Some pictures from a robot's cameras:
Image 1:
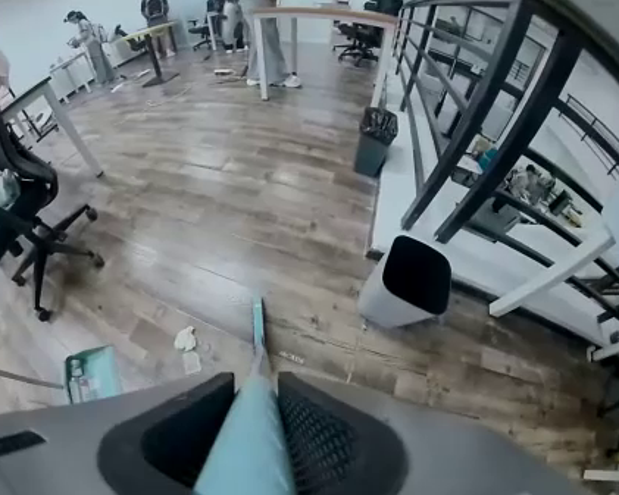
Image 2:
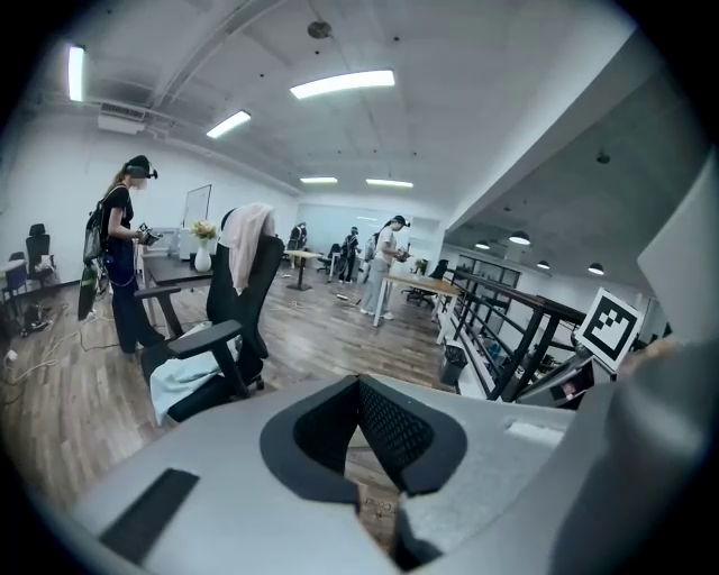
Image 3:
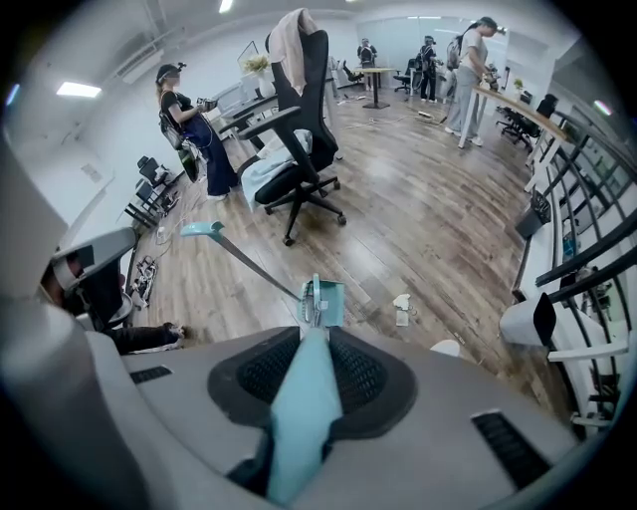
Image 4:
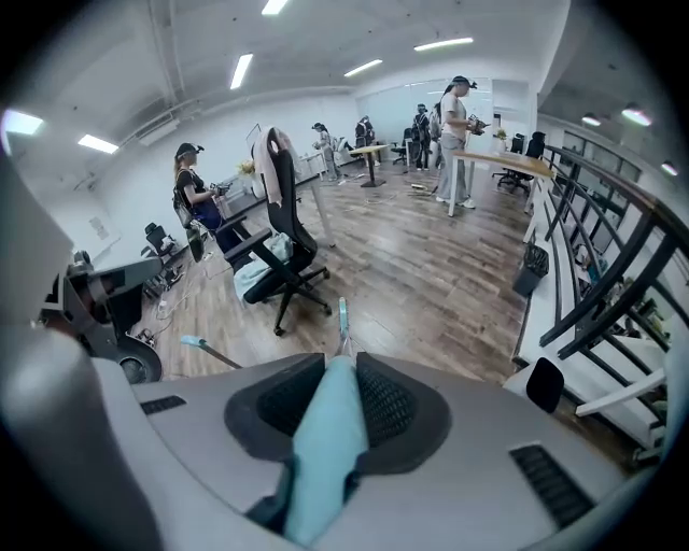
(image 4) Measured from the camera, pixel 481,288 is 39.4 in away.
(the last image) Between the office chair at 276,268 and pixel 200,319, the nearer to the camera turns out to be the office chair at 276,268.
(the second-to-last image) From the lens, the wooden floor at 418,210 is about 36.3 in away.
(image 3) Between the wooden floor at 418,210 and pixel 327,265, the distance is 29.5 in.
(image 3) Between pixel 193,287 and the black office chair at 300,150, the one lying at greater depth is pixel 193,287.
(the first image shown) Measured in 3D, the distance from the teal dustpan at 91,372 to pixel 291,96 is 94.6 in.
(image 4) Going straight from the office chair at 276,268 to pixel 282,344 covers 24.0 in.
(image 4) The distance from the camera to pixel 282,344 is 42.4 in.
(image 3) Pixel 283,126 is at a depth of 16.0 in.
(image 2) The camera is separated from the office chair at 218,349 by 17.2 in.
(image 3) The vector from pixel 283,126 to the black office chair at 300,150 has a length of 5.1 in.
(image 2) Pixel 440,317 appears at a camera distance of 119.2 in.
